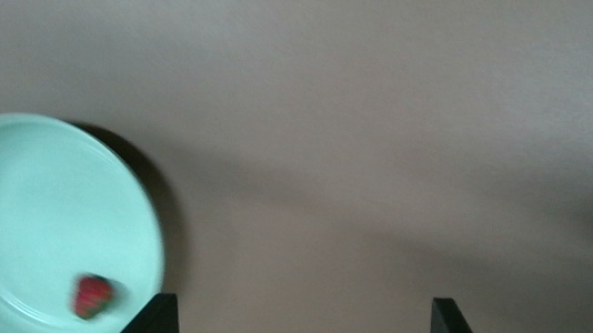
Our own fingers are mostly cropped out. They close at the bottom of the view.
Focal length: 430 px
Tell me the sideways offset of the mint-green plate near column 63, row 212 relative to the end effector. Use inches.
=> left by 8.2 inches
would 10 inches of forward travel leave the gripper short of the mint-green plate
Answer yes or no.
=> no
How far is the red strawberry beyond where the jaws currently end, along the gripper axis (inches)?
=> about 6.9 inches
